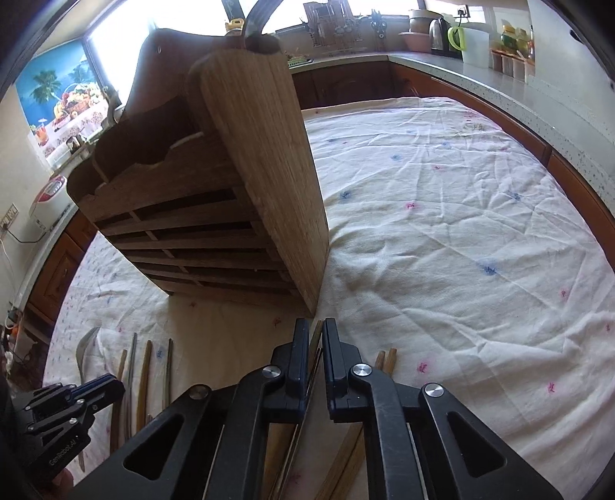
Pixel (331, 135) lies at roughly twenty-nine centimetres from the camera.
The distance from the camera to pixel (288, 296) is thirteen centimetres.
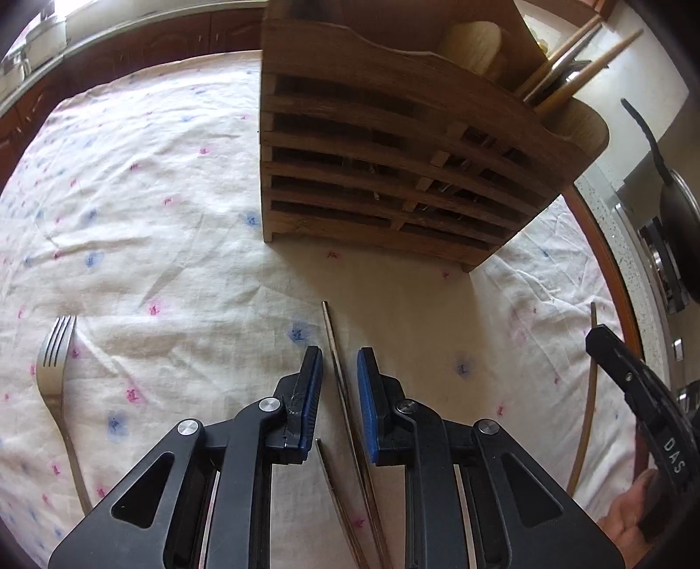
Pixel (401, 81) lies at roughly seven centimetres from the camera.
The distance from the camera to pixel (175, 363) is eleven centimetres.
